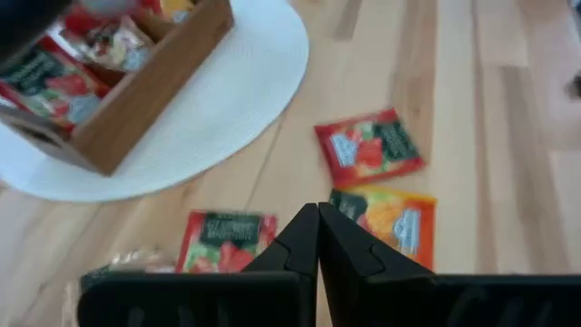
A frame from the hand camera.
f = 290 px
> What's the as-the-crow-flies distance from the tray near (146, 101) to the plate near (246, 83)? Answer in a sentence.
The tray near (146, 101) and the plate near (246, 83) sit about 10.1 cm from each other.
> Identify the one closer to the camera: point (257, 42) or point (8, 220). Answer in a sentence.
From the camera's viewpoint, the closer of point (257, 42) and point (8, 220) is point (8, 220).
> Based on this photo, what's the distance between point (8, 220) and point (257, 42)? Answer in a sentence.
The distance of point (8, 220) from point (257, 42) is about 29.7 cm.
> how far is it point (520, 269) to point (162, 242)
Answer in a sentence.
Going straight from point (520, 269) to point (162, 242) covers 26.2 cm.
